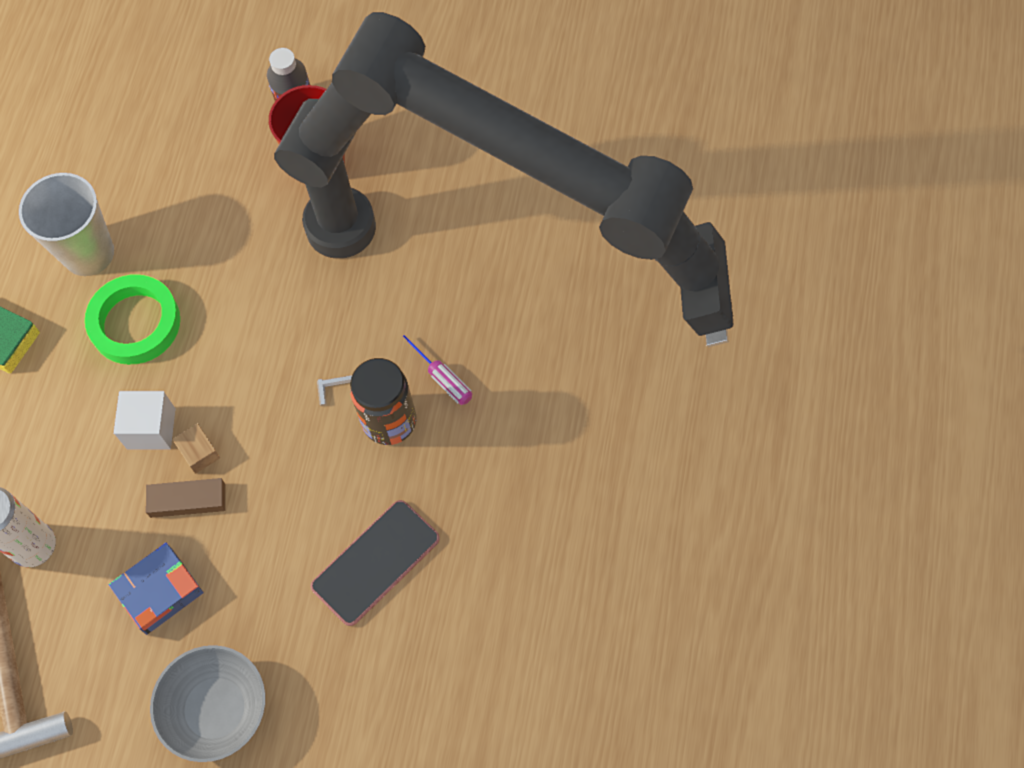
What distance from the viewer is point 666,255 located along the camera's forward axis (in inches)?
52.54

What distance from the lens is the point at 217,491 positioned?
1578 mm

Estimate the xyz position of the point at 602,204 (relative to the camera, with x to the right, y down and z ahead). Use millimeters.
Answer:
(84, -166, 1294)

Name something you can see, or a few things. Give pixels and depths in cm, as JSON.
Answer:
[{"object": "jar", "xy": [383, 401], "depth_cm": 150.9}, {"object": "screwdriver", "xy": [446, 379], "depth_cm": 162.1}]

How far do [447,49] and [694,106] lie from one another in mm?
331

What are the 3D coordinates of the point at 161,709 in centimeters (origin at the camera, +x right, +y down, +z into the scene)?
(-37.1, 34.5, 148.0)

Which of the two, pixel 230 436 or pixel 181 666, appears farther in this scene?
pixel 230 436

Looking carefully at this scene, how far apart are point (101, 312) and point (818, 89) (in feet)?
3.07

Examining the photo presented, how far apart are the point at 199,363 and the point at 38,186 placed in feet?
0.91

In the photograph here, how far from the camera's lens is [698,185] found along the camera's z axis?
1.73 m

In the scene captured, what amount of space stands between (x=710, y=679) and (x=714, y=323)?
0.39 meters

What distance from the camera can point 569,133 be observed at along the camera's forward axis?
69.66 inches

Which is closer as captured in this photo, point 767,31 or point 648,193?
point 648,193

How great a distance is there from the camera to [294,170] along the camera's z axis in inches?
60.95

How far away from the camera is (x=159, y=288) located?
167.7 centimetres

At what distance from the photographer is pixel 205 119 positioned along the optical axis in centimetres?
179.8

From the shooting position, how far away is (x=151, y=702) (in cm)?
147.1

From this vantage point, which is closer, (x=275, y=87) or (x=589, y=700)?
(x=589, y=700)
